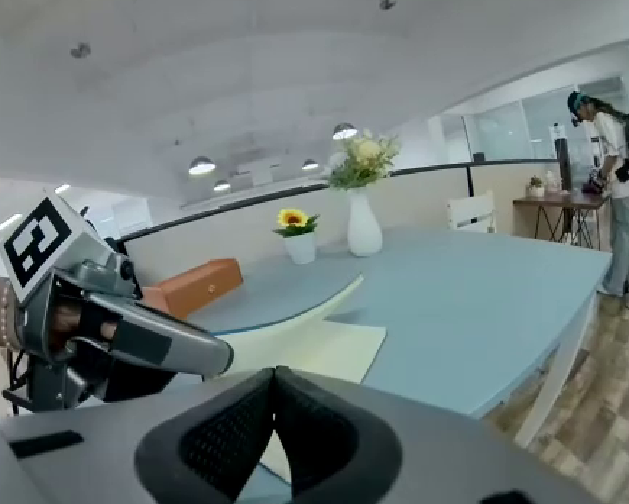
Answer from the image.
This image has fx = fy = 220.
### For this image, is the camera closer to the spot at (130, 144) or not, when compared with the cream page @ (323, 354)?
No

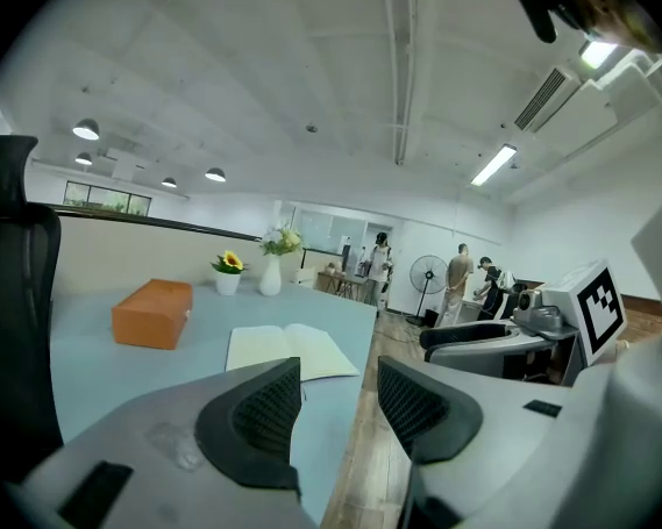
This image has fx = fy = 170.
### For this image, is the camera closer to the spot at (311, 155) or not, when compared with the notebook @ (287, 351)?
No

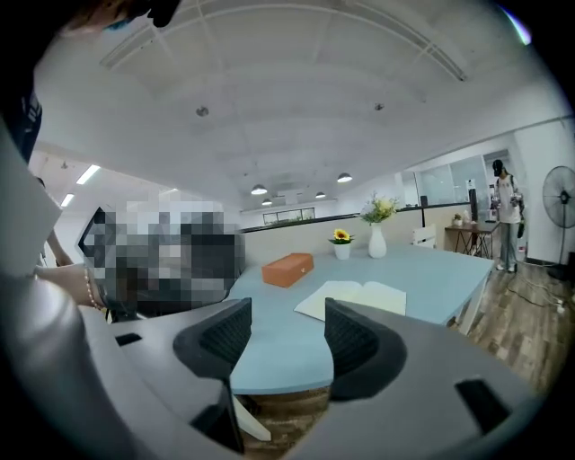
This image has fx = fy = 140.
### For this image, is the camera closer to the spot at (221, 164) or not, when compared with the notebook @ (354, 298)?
No

